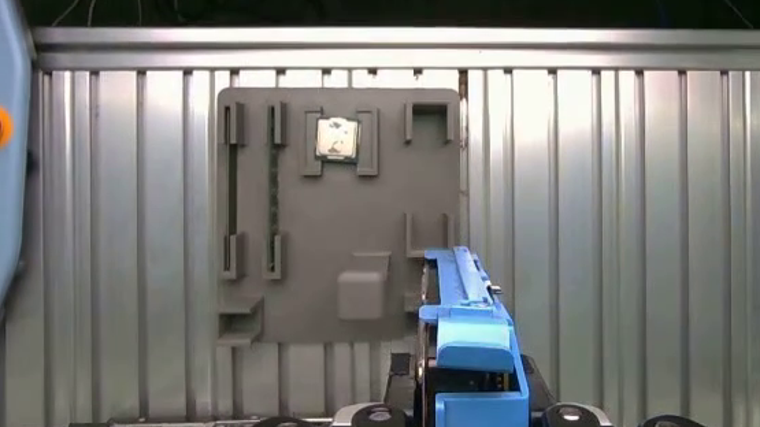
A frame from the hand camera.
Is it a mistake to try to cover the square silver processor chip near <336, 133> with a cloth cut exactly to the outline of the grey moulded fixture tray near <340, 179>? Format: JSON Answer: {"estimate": "no"}
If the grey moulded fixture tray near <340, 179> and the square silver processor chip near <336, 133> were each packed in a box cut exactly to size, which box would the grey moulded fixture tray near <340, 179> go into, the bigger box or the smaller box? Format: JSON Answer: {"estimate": "the bigger box"}
